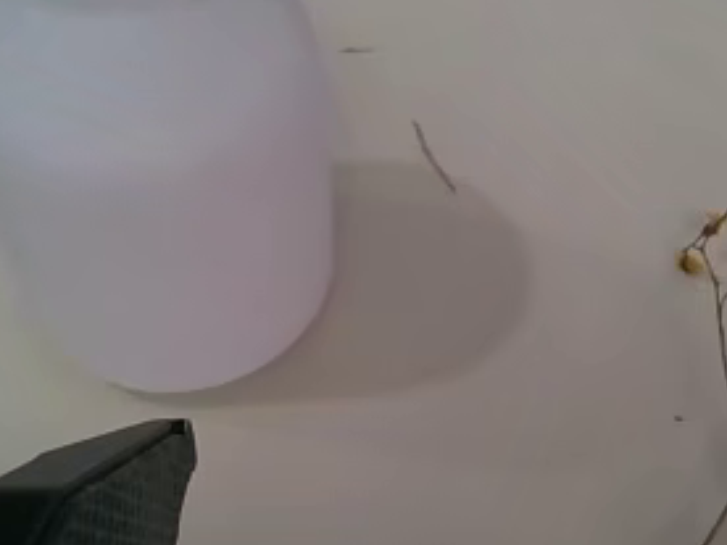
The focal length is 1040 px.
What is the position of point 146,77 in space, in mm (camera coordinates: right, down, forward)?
(-39, -35, 191)

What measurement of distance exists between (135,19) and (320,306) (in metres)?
0.086

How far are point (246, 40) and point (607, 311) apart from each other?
0.130m

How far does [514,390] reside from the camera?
0.864ft

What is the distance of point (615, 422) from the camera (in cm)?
25.7

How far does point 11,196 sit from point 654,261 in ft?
0.566

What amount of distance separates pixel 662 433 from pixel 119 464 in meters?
0.195

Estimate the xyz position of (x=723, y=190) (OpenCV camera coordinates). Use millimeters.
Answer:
(109, -25, 304)

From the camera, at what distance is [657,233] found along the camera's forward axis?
294 millimetres

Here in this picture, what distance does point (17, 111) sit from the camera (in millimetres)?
192

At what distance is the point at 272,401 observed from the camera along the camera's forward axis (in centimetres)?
26.2

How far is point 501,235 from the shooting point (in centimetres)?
29.3

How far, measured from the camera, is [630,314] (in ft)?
0.909

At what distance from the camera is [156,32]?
19.1 cm

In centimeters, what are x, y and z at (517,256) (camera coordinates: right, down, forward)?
(4.4, -0.4, 28.8)

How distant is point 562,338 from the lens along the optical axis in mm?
272
